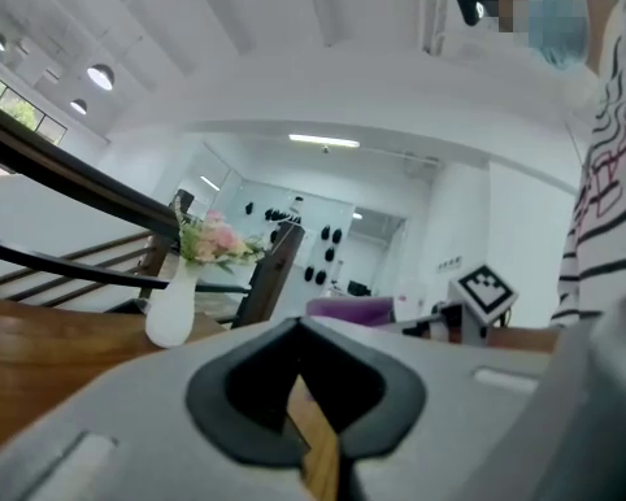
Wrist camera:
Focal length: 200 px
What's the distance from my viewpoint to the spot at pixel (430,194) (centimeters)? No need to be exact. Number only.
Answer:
344
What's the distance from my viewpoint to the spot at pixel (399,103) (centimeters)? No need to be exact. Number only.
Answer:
157
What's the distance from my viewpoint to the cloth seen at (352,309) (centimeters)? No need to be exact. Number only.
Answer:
24
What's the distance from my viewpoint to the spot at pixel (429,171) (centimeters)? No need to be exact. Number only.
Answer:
334
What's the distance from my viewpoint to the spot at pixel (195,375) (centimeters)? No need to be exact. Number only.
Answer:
5
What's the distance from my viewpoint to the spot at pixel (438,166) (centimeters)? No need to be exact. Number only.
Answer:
314
